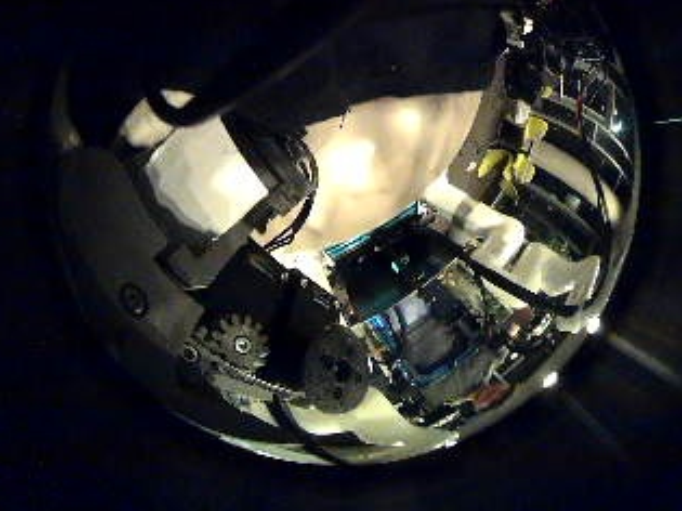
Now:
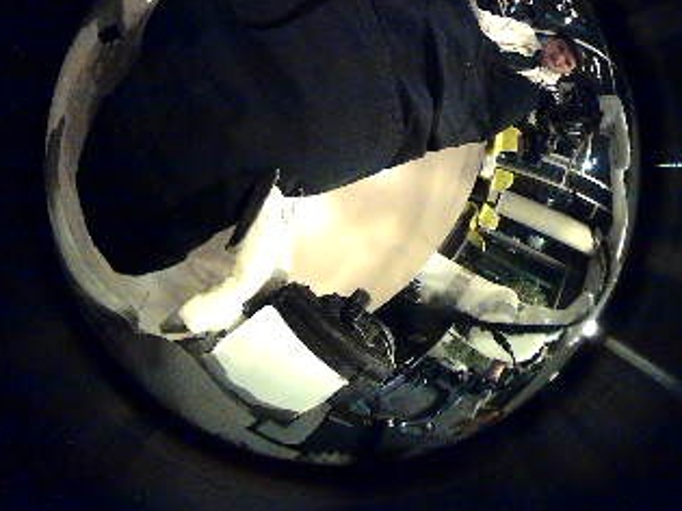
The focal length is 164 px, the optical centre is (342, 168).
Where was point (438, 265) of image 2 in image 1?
[446, 192]
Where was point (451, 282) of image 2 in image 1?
[457, 207]
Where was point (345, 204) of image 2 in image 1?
[338, 121]
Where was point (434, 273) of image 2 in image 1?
[443, 199]
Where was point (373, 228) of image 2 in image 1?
[362, 138]
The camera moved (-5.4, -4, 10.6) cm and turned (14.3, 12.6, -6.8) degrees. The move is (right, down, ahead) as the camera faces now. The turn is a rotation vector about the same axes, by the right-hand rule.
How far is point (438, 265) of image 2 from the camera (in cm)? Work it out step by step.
In image 1: (446, 192)
Lens distortion: too large to triangulate
Estimated depth ~ 34.7 cm
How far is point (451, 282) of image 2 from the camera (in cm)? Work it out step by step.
In image 1: (457, 207)
Lens distortion: too large to triangulate
Estimated depth ~ 29.5 cm
